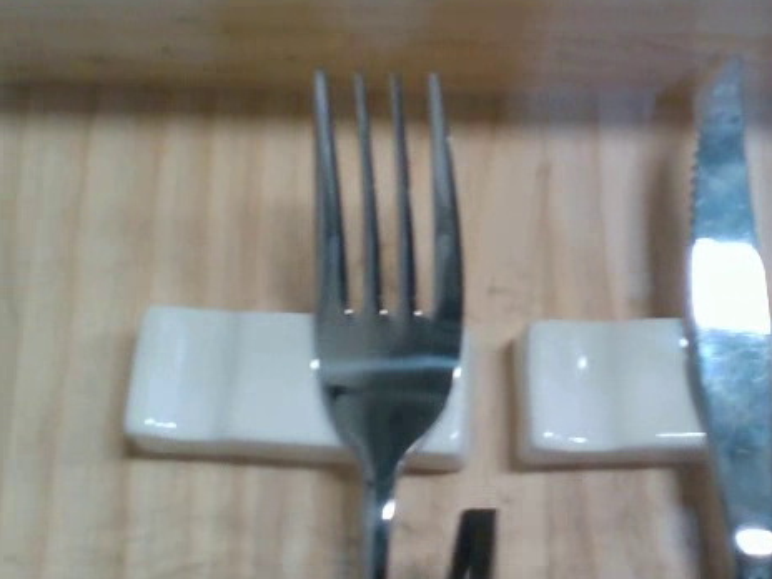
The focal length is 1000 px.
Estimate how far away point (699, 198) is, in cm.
23.9
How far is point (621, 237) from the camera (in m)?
0.250
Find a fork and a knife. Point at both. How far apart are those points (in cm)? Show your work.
Fork: at (386, 366), depth ≈ 21.4 cm
Knife: at (727, 308), depth ≈ 22.5 cm
Difference across the image ≈ 7.6 cm
Depth difference = 22.5 − 21.4 = 1.1 cm
Total distance = √(difference across the image² + depth difference²) = √(7.6² + 1.1²) = 7.7 cm
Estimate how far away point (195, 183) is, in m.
0.248
